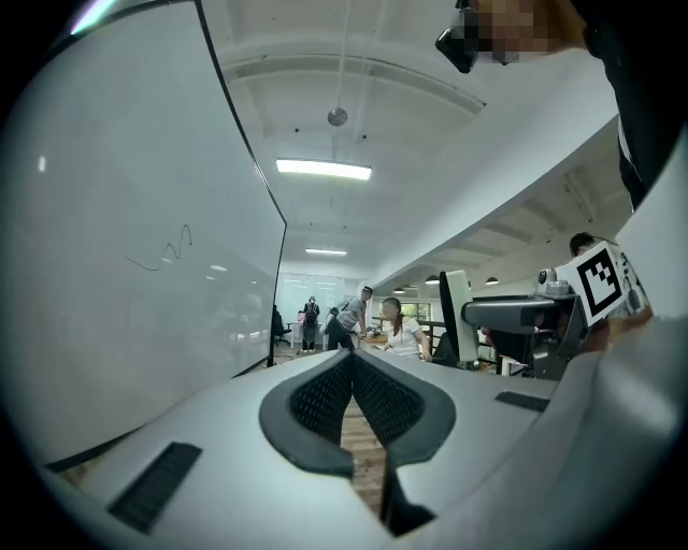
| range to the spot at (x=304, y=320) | 175.2 inches |
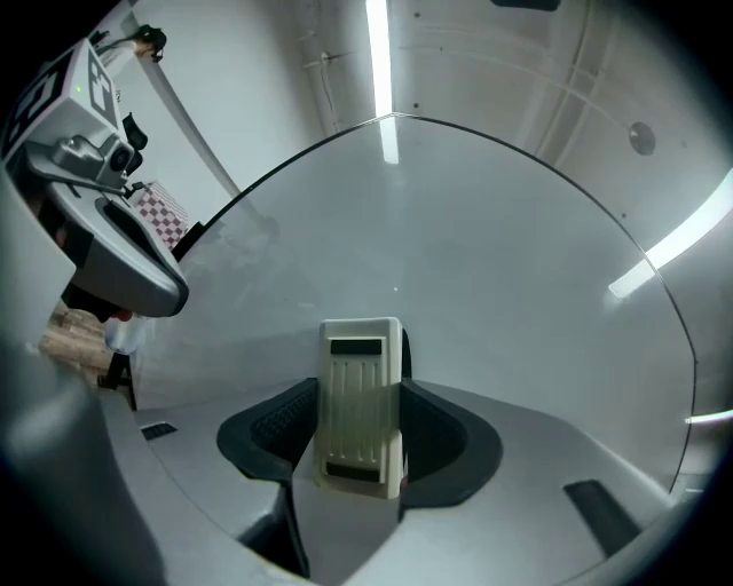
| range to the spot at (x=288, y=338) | 5.8 inches |
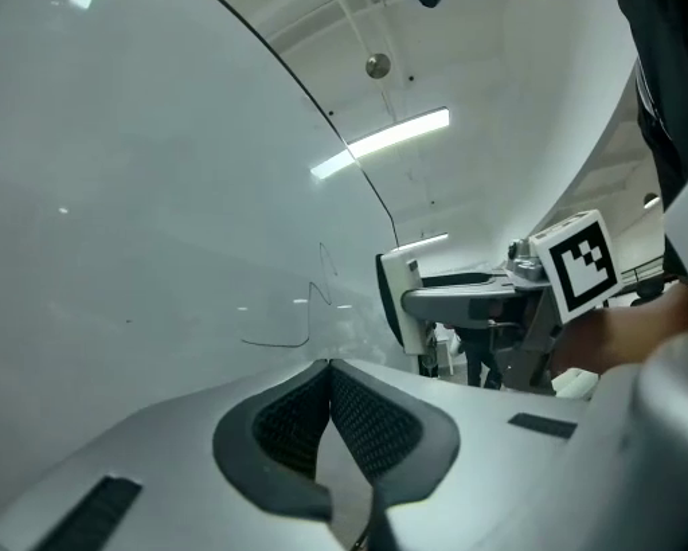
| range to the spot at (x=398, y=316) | 8.2 inches |
